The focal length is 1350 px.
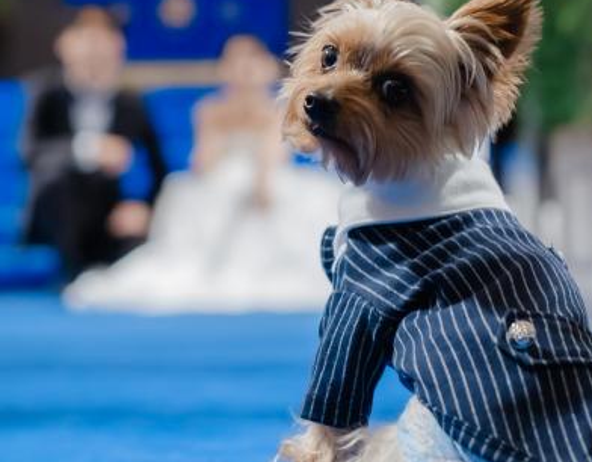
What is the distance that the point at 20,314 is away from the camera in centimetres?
665

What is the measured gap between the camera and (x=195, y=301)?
25.2 feet

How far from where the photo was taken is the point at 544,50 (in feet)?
18.7

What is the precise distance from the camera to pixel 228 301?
7724mm

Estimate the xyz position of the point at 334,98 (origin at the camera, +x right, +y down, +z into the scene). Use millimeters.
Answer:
(51, -176, 1793)

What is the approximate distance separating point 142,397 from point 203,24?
11464mm

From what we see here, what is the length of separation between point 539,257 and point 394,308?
0.66 ft

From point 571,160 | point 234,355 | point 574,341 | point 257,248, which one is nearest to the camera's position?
point 574,341

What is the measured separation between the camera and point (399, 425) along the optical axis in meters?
1.81

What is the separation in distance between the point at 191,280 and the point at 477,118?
615 cm

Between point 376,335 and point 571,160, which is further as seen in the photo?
point 571,160

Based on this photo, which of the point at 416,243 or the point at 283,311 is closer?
the point at 416,243

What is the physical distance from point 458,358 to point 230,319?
185 inches

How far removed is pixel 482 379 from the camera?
1684 mm

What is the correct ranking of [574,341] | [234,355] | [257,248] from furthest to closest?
[257,248]
[234,355]
[574,341]

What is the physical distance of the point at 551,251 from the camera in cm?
185

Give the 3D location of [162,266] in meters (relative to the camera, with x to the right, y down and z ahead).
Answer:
(-0.80, 0.21, 8.07)

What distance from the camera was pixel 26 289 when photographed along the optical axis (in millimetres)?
8682

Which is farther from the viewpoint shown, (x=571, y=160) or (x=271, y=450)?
(x=571, y=160)

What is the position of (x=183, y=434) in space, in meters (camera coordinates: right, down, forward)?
(-0.24, 0.43, 2.86)

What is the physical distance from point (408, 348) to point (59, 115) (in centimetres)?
706

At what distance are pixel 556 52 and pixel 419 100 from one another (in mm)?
4048

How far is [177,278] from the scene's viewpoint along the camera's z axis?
7938 millimetres
